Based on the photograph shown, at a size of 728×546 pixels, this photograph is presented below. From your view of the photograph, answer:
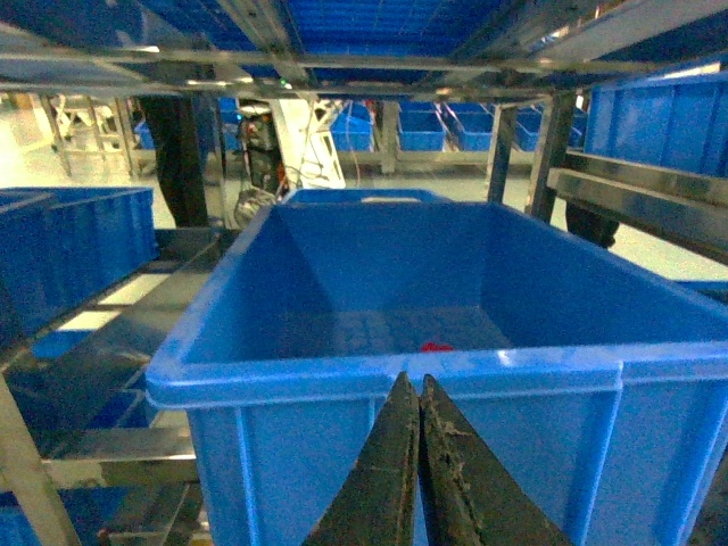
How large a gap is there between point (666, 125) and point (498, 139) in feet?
1.044

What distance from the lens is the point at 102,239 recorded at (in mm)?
801

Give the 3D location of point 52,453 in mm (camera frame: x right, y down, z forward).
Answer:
(-284, 153, 408)

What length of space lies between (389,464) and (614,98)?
1.021 m

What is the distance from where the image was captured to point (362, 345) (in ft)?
2.013

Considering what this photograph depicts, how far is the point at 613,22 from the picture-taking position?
43.0 centimetres

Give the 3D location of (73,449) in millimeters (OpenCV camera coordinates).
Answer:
(-268, 151, 411)

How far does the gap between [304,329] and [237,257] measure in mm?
268

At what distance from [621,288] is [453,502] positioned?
375 millimetres

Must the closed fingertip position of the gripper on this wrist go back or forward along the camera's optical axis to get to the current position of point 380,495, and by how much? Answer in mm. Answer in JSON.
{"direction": "back", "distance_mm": 36}

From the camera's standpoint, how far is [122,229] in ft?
2.876

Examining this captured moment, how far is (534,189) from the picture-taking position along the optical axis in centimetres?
97.6

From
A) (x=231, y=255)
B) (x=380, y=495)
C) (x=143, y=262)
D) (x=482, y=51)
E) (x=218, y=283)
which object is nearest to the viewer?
(x=380, y=495)

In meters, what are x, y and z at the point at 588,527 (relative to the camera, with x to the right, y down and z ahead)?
(0.133, 0.149, 0.276)

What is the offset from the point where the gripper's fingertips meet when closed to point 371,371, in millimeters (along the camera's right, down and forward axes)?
(-9, 20, 120)

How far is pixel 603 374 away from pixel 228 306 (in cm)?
24.5

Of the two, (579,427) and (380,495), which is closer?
(380,495)

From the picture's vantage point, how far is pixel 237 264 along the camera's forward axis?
37.8cm

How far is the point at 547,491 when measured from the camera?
0.265m

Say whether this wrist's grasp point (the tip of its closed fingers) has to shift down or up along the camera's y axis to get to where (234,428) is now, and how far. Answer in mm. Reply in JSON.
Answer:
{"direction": "down", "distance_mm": 50}

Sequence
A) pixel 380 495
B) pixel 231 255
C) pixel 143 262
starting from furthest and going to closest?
pixel 143 262 > pixel 231 255 > pixel 380 495

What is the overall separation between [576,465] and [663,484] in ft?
0.218

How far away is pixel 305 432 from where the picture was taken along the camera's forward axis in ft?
0.765

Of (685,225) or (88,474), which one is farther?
(685,225)

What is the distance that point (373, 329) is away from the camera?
65.3 centimetres

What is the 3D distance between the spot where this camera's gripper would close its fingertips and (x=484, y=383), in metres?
0.132
